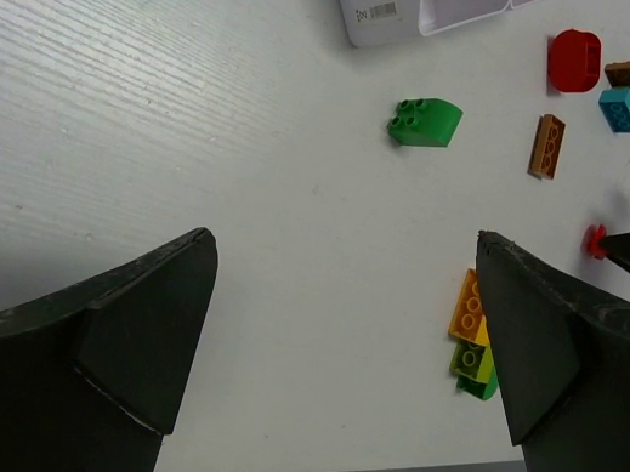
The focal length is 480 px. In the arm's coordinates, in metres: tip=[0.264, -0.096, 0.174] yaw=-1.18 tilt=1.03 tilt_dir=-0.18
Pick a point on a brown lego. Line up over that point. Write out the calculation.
Brown lego: pixel (549, 137)
Where the gripper would land: (165, 200)
Offset right in the picture ~ 0.390 m
Offset up in the picture ~ 0.041 m
Picture right, in the arm's axes = (cos(yaw), sin(yaw)) = (cos(-1.18), sin(-1.18)) = (0.381, -0.925)
Picture up, in the arm's axes = (-sin(yaw), cos(yaw)) = (0.925, 0.381)
Move = offset right * picture right + offset up * picture up = 0.390 * (0.381, -0.925) + 0.041 * (0.925, 0.381) = (0.187, -0.345) m
Target = tip + move = (0.264, -0.096) + (0.187, -0.345) = (0.451, -0.441) m
Length of the move = sqrt(0.187**2 + (-0.345)**2) = 0.392 m
Lined up to begin with (within 0.02 m)? 0.392 >= 0.02, so no
